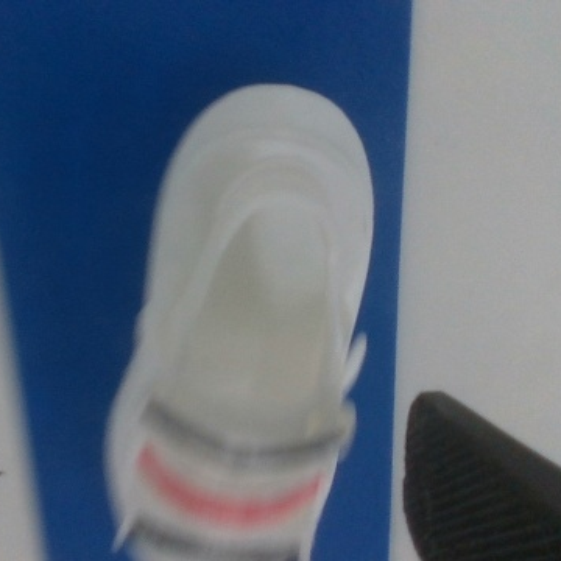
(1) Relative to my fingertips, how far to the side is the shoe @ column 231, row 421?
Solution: Right by 0.009 metres
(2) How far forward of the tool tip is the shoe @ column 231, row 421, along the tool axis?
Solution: About 0.059 metres
